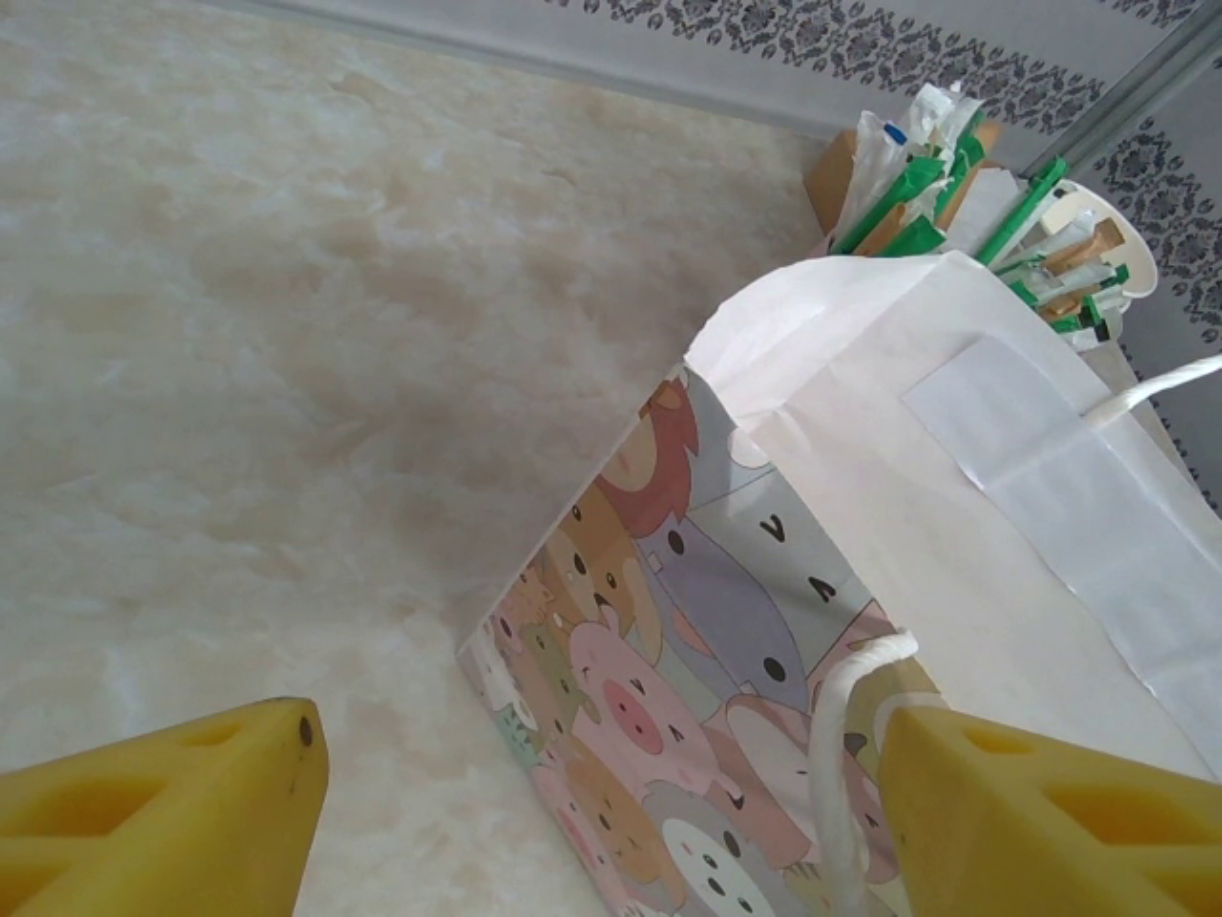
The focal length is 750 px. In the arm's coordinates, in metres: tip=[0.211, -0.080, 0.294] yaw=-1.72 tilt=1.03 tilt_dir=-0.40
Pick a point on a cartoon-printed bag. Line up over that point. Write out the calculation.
Cartoon-printed bag: at (652, 660)
Where the gripper would land: (352, 849)
Gap right in the image ~ 0.056 m
Gap up in the image ~ 0.041 m
Image right, in the arm's axes = (cos(yaw), sin(yaw)) = (cos(-1.72), sin(-1.72)) = (-0.149, -0.989)
Image up, in the arm's axes = (-sin(yaw), cos(yaw)) = (0.989, -0.149)
Move = gap right * image right + gap up * image up = 0.056 * (-0.149, -0.989) + 0.041 * (0.989, -0.149) = (0.032, -0.061) m
New position = tip + move = (0.211, -0.080) + (0.032, -0.061) = (0.243, -0.141) m
Length of the move = sqrt(0.032**2 + (-0.061)**2) = 0.069 m
Lined up already (within 0.02 m)? 0.069 >= 0.02, so no
